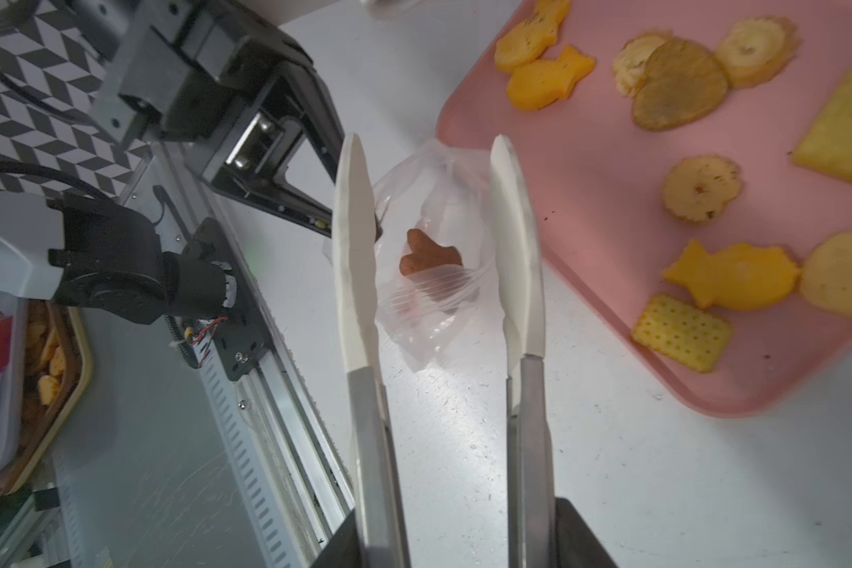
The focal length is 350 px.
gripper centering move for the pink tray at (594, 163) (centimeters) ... 11.2 right / 7.1 up
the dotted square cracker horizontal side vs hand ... right
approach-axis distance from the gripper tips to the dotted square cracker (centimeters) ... 12.7
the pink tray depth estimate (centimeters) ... 25.4
